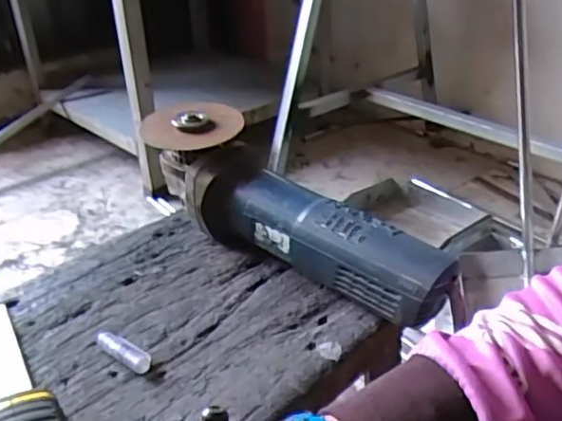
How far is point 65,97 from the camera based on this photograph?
1.699 metres

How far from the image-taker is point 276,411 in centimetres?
35.7

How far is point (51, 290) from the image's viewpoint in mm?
465

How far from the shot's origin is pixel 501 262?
1054 millimetres

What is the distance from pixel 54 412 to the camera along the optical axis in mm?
248

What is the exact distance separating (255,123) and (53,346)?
4.003ft

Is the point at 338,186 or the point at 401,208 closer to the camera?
the point at 401,208

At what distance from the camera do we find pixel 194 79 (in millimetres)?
1932

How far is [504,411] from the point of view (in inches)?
10.44

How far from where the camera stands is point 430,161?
159.1 centimetres

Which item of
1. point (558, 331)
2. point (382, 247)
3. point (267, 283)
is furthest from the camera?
point (267, 283)

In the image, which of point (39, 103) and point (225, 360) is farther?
point (39, 103)

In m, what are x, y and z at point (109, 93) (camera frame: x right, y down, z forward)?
(-0.491, -0.336, 1.713)

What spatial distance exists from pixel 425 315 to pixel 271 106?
1.264 metres

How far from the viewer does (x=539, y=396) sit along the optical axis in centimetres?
28.0

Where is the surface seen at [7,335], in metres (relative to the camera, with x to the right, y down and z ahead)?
(-0.190, 0.087, 0.417)

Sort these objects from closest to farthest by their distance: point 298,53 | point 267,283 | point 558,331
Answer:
point 558,331, point 267,283, point 298,53

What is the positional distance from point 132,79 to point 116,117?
0.367 m

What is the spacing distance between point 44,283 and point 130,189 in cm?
103.2

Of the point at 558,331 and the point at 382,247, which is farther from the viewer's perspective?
the point at 382,247

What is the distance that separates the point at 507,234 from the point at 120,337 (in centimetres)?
95.3

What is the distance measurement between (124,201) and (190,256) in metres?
0.981

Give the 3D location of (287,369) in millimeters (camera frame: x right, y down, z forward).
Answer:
(4, 103, 386)
